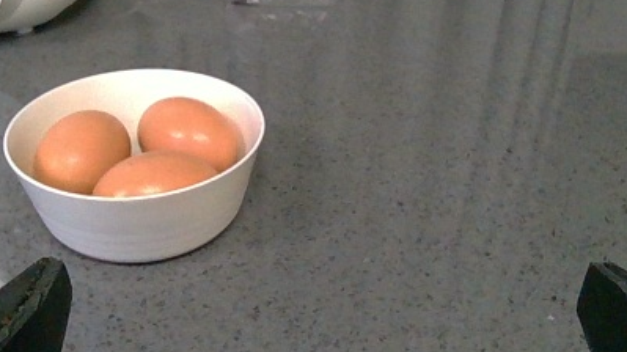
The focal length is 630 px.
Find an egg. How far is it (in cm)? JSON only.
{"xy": [148, 173], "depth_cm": 26.2}
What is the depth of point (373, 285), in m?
0.27
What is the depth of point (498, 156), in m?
0.36
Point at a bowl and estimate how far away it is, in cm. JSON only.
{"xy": [142, 228], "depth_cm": 25.4}
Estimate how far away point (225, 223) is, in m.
0.29
